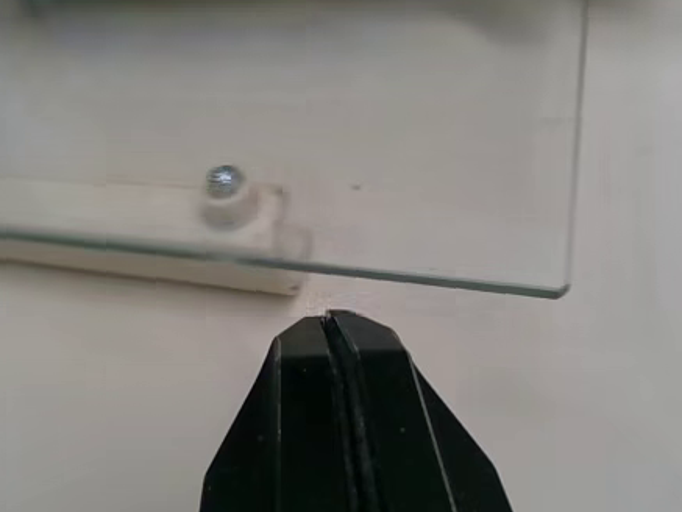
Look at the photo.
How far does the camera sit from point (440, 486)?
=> 6.0 centimetres
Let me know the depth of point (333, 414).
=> 6.7 centimetres
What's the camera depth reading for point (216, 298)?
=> 15.2 centimetres
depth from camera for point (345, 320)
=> 8.7 centimetres
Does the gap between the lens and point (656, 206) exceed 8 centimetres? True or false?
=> True
